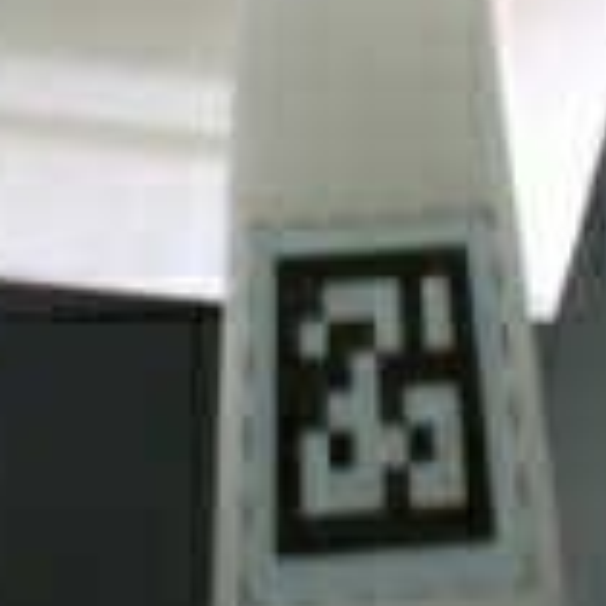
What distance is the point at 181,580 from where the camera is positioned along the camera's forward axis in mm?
257

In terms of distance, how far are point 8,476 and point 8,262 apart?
0.083 meters

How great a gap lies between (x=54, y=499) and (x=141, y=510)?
0.022 metres

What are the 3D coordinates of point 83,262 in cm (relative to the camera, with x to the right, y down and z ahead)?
(-3.9, -0.4, 16.3)

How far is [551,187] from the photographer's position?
0.160m

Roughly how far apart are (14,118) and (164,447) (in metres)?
0.089

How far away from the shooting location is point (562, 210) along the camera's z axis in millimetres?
163

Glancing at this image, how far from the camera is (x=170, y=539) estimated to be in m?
0.249

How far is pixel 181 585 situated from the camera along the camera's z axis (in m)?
0.259

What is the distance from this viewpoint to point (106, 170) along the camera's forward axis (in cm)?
15.6

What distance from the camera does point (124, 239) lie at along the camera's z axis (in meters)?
0.162

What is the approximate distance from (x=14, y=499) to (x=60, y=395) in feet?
0.095

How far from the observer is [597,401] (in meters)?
0.226

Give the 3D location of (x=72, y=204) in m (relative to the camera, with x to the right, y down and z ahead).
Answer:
(-0.040, -0.010, 0.159)

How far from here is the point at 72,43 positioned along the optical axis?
0.150 metres

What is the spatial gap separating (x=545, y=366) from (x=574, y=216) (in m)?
0.060

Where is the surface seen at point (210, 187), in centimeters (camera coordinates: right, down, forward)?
(-1.6, -1.1, 15.7)

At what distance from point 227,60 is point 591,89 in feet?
0.201
